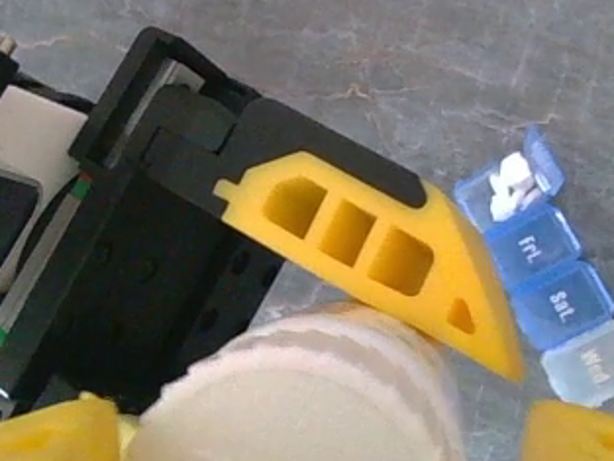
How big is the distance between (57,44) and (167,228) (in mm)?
389

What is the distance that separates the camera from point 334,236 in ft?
0.484

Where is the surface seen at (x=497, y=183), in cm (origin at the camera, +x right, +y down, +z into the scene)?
(8.9, -2.2, 35.7)

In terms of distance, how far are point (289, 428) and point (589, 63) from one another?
0.312 metres

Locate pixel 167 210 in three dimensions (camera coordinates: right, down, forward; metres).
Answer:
(-0.030, -0.004, 0.168)

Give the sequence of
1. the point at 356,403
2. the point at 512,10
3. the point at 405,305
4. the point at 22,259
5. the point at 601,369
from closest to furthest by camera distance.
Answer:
the point at 356,403
the point at 405,305
the point at 22,259
the point at 601,369
the point at 512,10

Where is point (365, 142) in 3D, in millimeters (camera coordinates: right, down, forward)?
(31, -47, 406)

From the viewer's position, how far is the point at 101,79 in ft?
1.619

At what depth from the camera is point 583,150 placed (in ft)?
1.165

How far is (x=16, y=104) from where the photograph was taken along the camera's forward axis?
153mm

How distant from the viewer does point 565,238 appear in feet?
1.113

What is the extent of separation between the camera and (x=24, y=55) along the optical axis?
20.72 inches

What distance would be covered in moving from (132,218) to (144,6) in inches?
13.80

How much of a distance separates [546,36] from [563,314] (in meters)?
0.132

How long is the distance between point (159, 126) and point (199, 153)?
0.038 ft

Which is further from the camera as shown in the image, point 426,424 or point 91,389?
point 91,389

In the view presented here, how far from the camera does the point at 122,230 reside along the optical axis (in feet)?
0.528

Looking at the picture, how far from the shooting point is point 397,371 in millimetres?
96

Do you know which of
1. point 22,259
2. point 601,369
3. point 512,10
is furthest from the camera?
point 512,10

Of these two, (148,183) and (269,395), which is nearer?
(269,395)

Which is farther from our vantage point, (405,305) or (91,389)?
(91,389)

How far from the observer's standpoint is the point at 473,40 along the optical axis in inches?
14.89

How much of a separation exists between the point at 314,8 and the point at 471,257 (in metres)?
0.307
